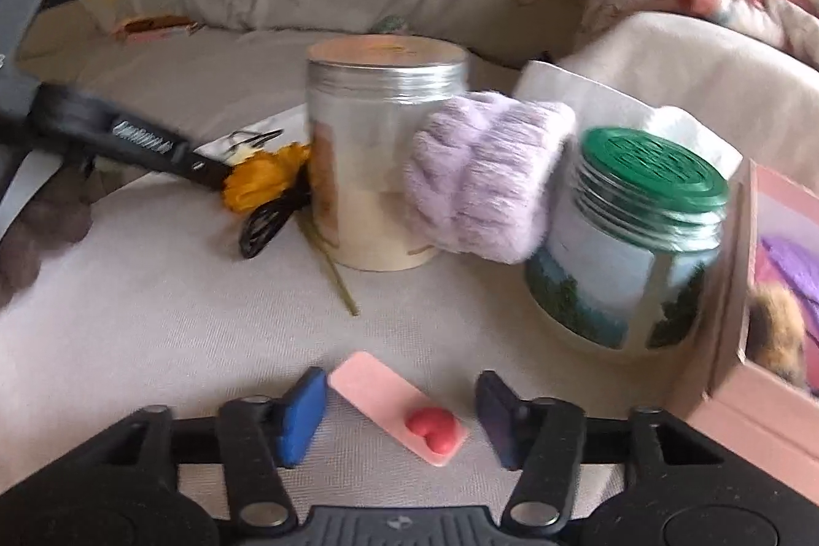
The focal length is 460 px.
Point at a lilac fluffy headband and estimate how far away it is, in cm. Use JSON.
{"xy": [479, 166], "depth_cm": 15.7}
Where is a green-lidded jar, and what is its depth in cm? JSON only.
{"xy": [619, 271], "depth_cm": 15.4}
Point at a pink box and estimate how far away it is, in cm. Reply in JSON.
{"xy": [735, 401], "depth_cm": 10.1}
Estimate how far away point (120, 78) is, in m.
0.863
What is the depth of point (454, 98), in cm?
17.4
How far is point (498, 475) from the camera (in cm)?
14.5
